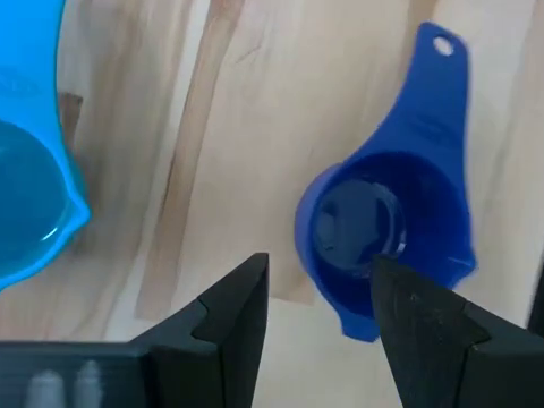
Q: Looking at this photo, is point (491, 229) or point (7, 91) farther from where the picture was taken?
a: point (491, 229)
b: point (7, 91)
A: a: point (491, 229)
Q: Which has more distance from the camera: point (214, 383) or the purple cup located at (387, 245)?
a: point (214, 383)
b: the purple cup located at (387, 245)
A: b: the purple cup located at (387, 245)
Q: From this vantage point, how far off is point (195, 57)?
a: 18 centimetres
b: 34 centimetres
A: a: 18 centimetres
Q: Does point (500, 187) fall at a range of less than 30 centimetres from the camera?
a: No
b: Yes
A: b: Yes
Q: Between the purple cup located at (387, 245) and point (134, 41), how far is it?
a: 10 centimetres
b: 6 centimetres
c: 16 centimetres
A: c: 16 centimetres
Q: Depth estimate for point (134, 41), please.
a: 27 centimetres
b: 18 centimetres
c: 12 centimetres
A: b: 18 centimetres
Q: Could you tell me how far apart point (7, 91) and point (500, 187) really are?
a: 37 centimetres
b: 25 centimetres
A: b: 25 centimetres
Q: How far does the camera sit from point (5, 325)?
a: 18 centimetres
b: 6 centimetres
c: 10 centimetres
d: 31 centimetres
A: a: 18 centimetres
